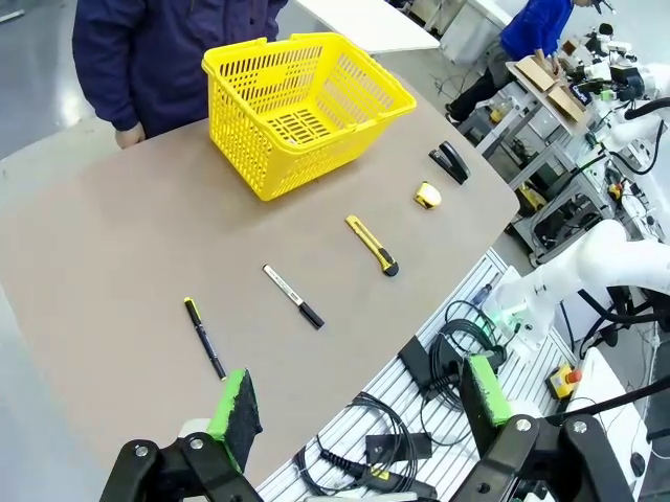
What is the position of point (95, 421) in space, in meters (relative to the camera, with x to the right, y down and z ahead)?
(-0.321, 0.226, 0.406)

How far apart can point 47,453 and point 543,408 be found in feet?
3.957

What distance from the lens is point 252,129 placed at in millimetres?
552

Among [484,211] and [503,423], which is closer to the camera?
[503,423]

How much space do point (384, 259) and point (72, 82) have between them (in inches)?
84.79

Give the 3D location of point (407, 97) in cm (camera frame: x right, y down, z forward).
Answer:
(14.7, -31.1, 70.1)

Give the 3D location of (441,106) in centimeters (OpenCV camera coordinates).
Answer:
(98.6, -136.1, 321.2)

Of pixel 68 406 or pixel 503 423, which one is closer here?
pixel 503 423

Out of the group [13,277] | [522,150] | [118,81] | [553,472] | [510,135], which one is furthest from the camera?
[522,150]

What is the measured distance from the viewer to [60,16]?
6.195 feet

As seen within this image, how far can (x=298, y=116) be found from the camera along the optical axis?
32.60 inches

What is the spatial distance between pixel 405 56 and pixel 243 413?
4.017 meters

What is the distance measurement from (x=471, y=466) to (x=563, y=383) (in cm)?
41.3

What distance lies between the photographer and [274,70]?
0.692 metres

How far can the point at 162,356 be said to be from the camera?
49.1cm

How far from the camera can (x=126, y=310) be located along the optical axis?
1.633 ft

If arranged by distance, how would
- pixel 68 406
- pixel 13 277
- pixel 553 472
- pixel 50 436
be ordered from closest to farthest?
pixel 553 472 → pixel 68 406 → pixel 13 277 → pixel 50 436

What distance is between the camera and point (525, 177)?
2.109m

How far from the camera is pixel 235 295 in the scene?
0.580 meters

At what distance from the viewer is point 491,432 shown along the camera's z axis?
99mm

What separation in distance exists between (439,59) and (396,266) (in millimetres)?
3978

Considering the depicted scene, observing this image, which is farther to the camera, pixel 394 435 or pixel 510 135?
pixel 510 135

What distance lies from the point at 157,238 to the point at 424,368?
61.2 centimetres
